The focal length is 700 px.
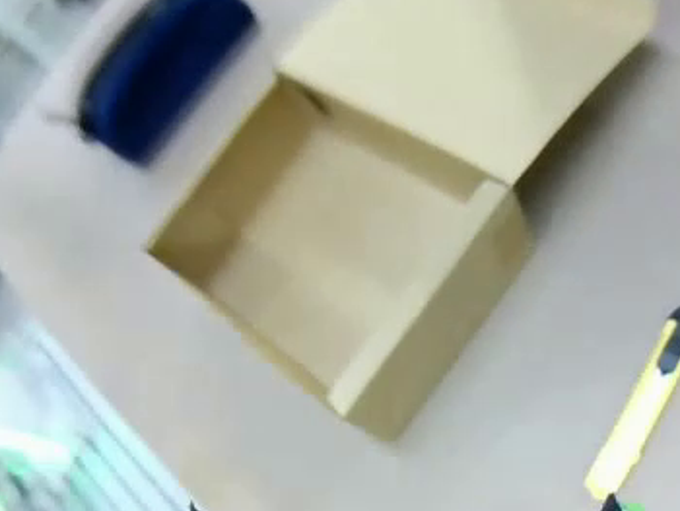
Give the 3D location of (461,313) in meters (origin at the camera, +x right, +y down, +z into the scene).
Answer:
(0.081, 0.039, 0.472)

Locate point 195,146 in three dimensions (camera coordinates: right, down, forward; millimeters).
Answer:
(-148, -112, 711)

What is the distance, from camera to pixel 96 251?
72.1 cm

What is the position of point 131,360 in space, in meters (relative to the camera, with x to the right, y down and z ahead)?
(-0.197, 0.095, 0.642)

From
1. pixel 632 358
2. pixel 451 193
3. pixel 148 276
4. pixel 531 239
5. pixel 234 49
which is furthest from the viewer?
pixel 234 49

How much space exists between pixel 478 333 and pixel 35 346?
2.130ft

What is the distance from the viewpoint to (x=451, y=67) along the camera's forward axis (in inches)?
19.69

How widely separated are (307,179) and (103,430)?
0.415 metres

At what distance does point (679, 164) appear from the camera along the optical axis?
0.480 meters

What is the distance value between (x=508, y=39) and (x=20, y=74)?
8.921 feet

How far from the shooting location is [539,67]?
475 mm

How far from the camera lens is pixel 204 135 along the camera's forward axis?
2.330ft

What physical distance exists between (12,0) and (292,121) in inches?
114.78

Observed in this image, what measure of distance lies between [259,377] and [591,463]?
0.272 meters

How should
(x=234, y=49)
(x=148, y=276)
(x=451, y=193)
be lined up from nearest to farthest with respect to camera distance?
(x=451, y=193), (x=148, y=276), (x=234, y=49)

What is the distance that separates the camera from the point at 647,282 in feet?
1.503

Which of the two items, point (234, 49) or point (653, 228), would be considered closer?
point (653, 228)

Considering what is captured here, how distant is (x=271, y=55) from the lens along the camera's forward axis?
28.12 inches

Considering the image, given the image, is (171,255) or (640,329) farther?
(171,255)

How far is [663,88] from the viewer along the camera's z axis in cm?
50.9

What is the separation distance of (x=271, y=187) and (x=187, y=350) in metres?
0.162

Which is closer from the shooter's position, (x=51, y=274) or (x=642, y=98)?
(x=642, y=98)

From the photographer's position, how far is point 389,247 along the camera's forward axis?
0.560 meters
